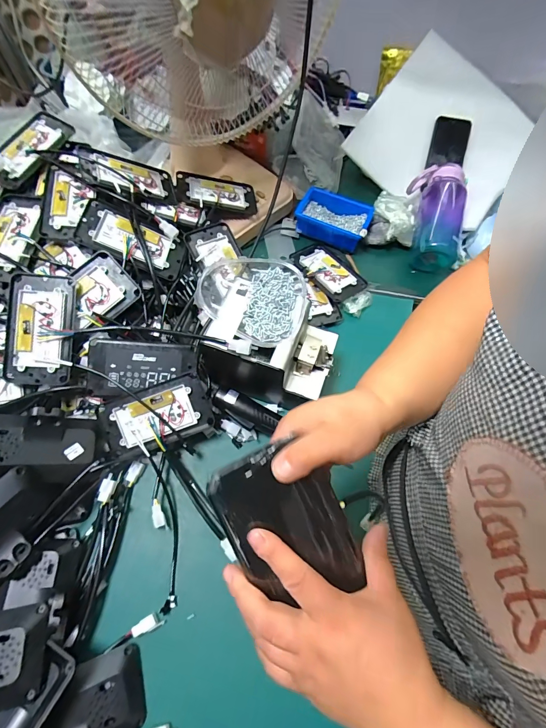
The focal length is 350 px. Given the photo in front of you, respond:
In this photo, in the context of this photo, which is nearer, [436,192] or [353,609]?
[353,609]

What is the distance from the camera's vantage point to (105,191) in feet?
1.851

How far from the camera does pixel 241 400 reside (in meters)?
0.543

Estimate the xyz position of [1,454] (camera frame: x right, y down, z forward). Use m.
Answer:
(-0.342, 0.114, 0.435)

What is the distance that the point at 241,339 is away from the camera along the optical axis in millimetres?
461

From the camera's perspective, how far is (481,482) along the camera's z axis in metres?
0.233

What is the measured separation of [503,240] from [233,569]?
0.828 metres

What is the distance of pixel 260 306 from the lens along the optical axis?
49.0 cm

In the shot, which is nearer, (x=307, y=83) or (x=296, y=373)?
(x=296, y=373)

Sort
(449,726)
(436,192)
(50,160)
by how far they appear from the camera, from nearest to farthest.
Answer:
1. (449,726)
2. (50,160)
3. (436,192)

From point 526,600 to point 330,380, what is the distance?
0.437 metres

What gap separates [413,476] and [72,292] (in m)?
0.509

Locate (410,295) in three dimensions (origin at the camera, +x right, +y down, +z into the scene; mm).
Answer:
(280, -138, 703)

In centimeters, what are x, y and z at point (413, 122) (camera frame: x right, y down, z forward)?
(32.8, -56.5, 80.8)

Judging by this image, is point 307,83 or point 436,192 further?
point 307,83

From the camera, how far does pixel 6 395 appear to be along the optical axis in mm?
500

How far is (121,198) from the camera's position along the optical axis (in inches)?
22.44

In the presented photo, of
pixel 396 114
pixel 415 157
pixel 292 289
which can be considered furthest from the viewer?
pixel 415 157

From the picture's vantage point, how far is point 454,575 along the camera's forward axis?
0.835ft

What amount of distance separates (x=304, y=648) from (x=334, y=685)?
1.16 inches

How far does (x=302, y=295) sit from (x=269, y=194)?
14.33 inches

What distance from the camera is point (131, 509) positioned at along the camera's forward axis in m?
0.512

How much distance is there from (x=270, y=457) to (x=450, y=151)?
88.3cm
